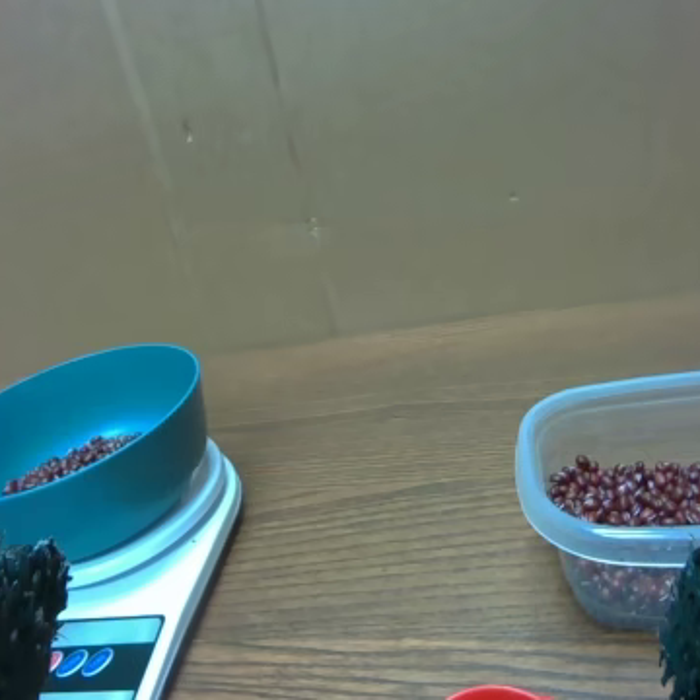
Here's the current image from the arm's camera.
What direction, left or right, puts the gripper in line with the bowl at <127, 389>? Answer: left
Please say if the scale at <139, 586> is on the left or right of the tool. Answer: left
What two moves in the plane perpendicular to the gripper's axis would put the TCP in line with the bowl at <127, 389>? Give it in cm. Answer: 17.8 left; 14.3 down
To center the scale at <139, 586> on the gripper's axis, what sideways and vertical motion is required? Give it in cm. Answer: 12.9 left; 19.0 down
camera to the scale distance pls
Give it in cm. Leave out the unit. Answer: 34.4
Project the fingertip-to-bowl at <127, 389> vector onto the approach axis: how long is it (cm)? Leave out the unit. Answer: 32.3
